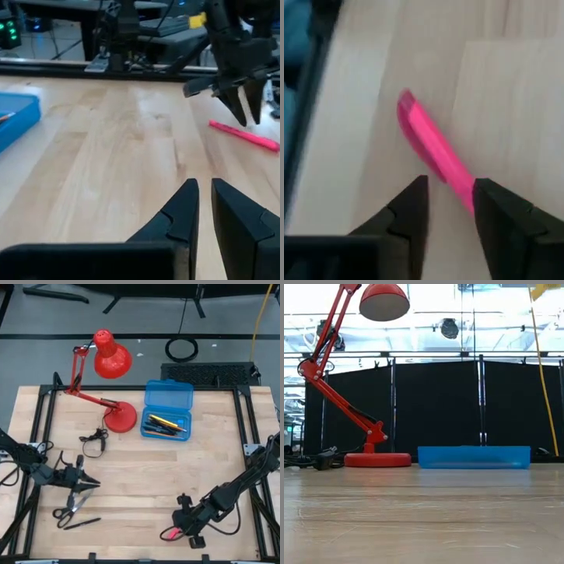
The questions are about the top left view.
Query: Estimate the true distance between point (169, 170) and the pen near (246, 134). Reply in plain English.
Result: The direct distance between point (169, 170) and the pen near (246, 134) works out to 17 cm.
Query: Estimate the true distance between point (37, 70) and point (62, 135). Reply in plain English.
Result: The direct distance between point (37, 70) and point (62, 135) works out to 34 cm.
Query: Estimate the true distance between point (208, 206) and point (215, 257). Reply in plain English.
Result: The direct distance between point (208, 206) and point (215, 257) works out to 7 cm.
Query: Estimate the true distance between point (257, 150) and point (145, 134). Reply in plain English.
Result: The direct distance between point (257, 150) and point (145, 134) works out to 19 cm.
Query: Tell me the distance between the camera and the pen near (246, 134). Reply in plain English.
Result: Measured from the camera, the pen near (246, 134) is 41 cm away.
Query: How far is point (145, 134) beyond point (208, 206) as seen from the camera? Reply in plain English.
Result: Point (145, 134) is farther from the camera than point (208, 206) by 15 cm.
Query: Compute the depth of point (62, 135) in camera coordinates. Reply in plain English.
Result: The distance from the camera to point (62, 135) comes out to 43 cm.
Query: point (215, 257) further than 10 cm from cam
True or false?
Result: true
